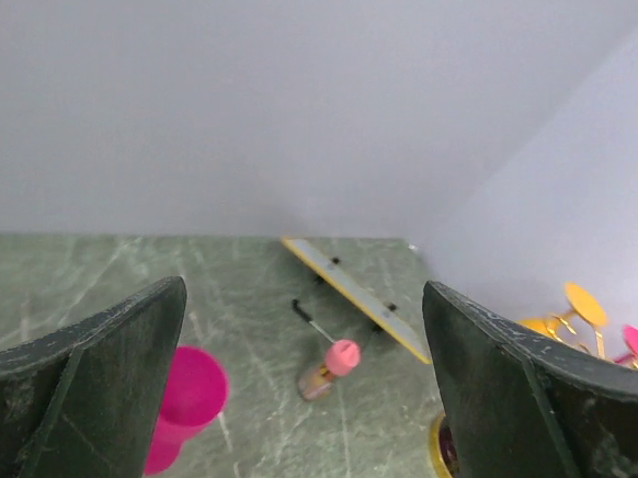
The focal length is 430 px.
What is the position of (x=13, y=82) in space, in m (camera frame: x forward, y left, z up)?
(0.447, 0.330, 0.169)

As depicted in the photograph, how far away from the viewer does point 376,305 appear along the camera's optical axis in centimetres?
74.5

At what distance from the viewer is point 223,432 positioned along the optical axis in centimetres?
56.4

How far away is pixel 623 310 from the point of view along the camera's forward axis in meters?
0.768

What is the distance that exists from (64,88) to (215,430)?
1.506 ft

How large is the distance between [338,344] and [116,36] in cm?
46.3

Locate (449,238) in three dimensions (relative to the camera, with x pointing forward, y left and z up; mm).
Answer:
(1055, -319, 1)

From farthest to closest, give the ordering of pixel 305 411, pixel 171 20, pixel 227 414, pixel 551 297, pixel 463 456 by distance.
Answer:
pixel 551 297
pixel 305 411
pixel 227 414
pixel 171 20
pixel 463 456

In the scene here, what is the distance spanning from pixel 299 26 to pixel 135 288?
17.23 inches

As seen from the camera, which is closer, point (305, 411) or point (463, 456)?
point (463, 456)

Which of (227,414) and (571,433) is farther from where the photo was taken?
(227,414)

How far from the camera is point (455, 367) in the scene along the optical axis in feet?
0.390

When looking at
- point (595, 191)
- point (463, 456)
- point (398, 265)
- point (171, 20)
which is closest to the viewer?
point (463, 456)

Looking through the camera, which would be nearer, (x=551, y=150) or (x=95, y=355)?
(x=95, y=355)

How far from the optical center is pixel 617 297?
0.774 meters

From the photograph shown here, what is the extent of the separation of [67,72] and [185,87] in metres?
0.132

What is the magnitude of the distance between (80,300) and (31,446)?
0.593 meters

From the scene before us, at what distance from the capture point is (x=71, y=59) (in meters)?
0.453

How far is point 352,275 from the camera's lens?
0.907 metres

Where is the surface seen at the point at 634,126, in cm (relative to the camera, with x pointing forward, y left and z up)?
(75.9, -55.3, 19.7)

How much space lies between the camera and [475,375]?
0.349ft

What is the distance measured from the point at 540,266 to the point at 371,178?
395 millimetres

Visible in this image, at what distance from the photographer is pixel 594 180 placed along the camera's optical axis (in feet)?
2.648
